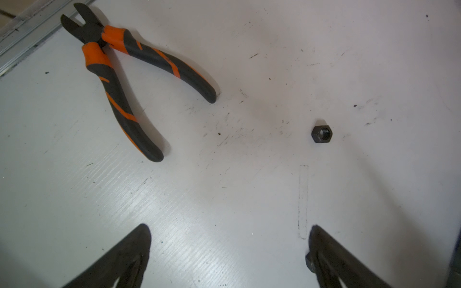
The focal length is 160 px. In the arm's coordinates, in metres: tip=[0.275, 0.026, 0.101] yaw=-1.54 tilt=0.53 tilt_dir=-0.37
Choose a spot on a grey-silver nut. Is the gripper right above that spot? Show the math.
Grey-silver nut: at (322, 133)
Spot straight below the gripper: (210, 192)
Gap right in the picture ≈ 0.138 m
Gap up in the picture ≈ 0.064 m
Picture right, in the arm's axes = (cos(yaw), sin(yaw)) = (cos(-1.54), sin(-1.54)) = (0.031, -1.000)
Picture up, in the arm's axes = (-sin(yaw), cos(yaw)) = (1.000, 0.031)
Move = gap right * picture right + gap up * picture up = 0.138 * (0.031, -1.000) + 0.064 * (1.000, 0.031) = (0.068, -0.136) m
Goal = tip + move = (0.275, 0.026) + (0.068, -0.136) = (0.343, -0.110) m
Distance to move = sqrt(0.068^2 + (-0.136)^2) = 0.152 m
Lined up (within 0.02 m)? 0.152 >= 0.02, so no
